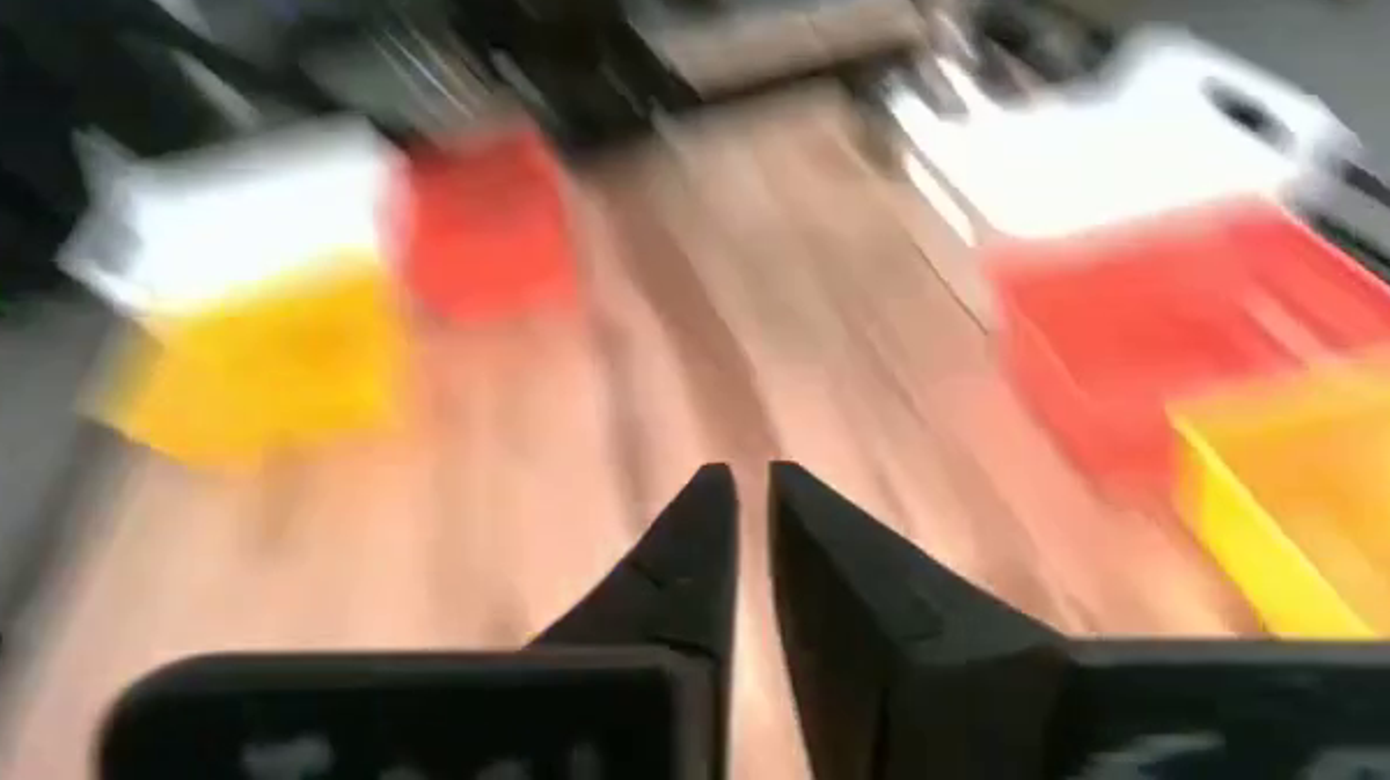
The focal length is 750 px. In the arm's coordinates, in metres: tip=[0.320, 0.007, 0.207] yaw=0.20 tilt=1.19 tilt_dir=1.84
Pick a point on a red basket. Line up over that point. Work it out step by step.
Red basket: pixel (487, 246)
Spot straight below the gripper: below the picture
Offset right in the picture: about -0.177 m
Offset up in the picture: about 0.352 m
Picture right, in the arm's axes = (cos(yaw), sin(yaw)) = (cos(0.20), sin(0.20)) = (0.980, 0.199)
Picture up, in the arm's axes = (-sin(yaw), cos(yaw)) = (-0.199, 0.980)
Move = offset right * picture right + offset up * picture up = -0.177 * (0.980, 0.199) + 0.352 * (-0.199, 0.980) = (-0.244, 0.310) m
New position = tip + move = (0.320, 0.007) + (-0.244, 0.310) = (0.076, 0.317) m
Length of the move = sqrt((-0.244)^2 + 0.310^2) = 0.395 m
Lined up already (within 0.02 m)? 0.395 >= 0.02, so no
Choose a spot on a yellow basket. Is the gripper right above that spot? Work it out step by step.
Yellow basket: pixel (1296, 445)
Spot straight below the gripper: below the picture
Offset right in the picture: about 0.221 m
Offset up in the picture: about 0.142 m
Picture right, in the arm's axes = (cos(yaw), sin(yaw)) = (cos(0.20), sin(0.20)) = (0.980, 0.199)
Picture up, in the arm's axes = (-sin(yaw), cos(yaw)) = (-0.199, 0.980)
Move = offset right * picture right + offset up * picture up = 0.221 * (0.980, 0.199) + 0.142 * (-0.199, 0.980) = (0.188, 0.183) m
New position = tip + move = (0.320, 0.007) + (0.188, 0.183) = (0.508, 0.190) m
Length of the move = sqrt(0.188^2 + 0.183^2) = 0.262 m
Lined up (within 0.02 m)? 0.262 >= 0.02, so no
